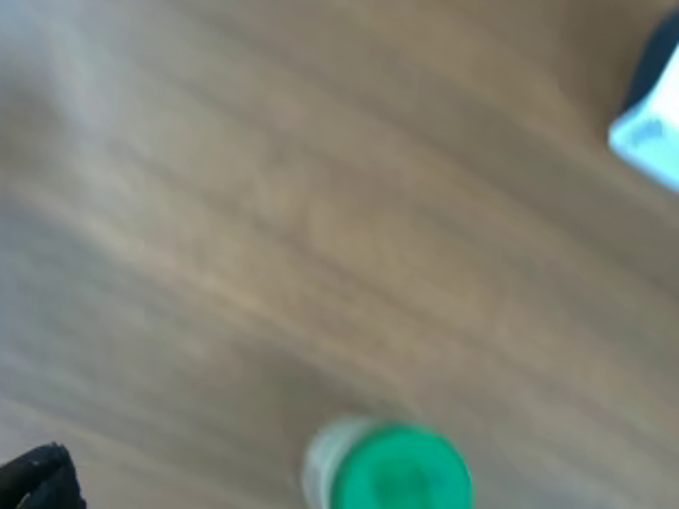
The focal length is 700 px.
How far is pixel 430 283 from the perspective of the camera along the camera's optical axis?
43.2cm

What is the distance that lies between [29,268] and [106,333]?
0.051 meters

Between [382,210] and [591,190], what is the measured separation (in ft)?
0.510

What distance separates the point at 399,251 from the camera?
43.1 centimetres

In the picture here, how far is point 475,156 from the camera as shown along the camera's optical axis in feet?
1.488

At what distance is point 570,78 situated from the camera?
0.482m

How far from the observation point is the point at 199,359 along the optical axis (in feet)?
1.289

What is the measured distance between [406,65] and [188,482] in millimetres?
280

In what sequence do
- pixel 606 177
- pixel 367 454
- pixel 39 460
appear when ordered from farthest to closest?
pixel 606 177 → pixel 367 454 → pixel 39 460

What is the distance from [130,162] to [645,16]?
0.388m

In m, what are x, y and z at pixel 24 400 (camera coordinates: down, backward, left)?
(0.072, -0.369, 0.155)

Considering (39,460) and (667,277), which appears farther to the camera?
(667,277)

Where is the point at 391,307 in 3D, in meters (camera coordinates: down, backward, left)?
(0.032, -0.424, -0.032)

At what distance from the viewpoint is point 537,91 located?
1.554ft

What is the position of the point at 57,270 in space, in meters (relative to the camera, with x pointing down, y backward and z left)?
(0.008, -0.382, 0.145)

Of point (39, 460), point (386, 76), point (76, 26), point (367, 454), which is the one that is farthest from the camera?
point (386, 76)

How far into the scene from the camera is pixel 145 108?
40.6cm

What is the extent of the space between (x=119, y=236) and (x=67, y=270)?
0.031 metres

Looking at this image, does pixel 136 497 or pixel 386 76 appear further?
pixel 386 76

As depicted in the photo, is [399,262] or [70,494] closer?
[70,494]

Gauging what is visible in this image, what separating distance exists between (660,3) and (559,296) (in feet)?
0.831

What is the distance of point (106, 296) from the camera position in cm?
38.6

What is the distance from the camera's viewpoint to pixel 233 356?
1.304 ft
